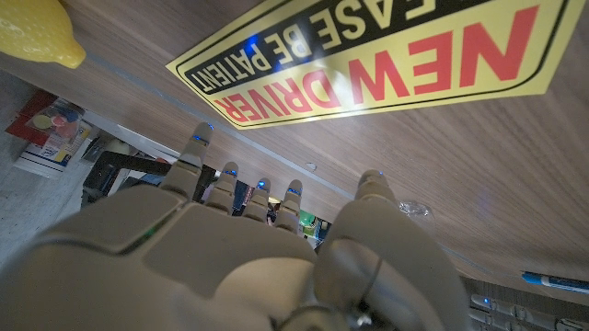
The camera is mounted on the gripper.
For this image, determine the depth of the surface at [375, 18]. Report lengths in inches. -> 4.2 in
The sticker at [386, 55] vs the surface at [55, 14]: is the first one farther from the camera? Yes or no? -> no
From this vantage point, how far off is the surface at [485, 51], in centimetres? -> 10.3 cm
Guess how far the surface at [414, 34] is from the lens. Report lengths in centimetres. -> 10.6 cm
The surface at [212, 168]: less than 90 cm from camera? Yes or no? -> yes
